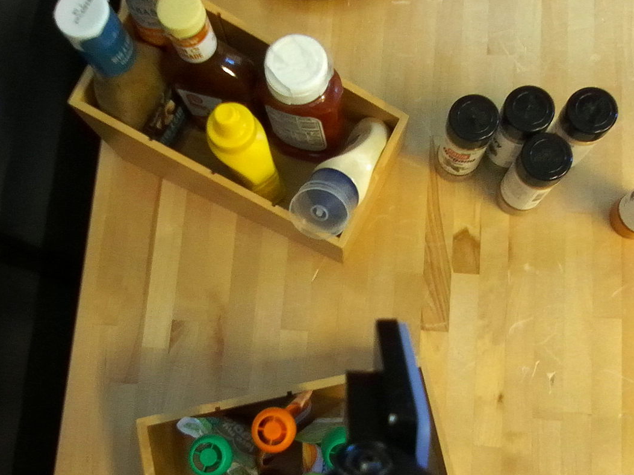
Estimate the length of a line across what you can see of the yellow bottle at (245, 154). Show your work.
Real size: about 4.0 cm
Edge pixels: (230, 168), (266, 137)
Apparent size = sqrt((266 - 230)^2 + (168 - 137)^2) = 48 px
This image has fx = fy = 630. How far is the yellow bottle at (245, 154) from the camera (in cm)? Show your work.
Depth = focal length * real size / apparent size = 630 * 4.0 / 48 = 52.5 cm
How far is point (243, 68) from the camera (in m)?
0.55
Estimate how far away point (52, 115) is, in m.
0.88
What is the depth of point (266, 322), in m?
0.64
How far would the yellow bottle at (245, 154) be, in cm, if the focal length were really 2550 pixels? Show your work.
Depth = focal length * real size / apparent size = 2550 * 4.0 / 48 = 212.5 cm
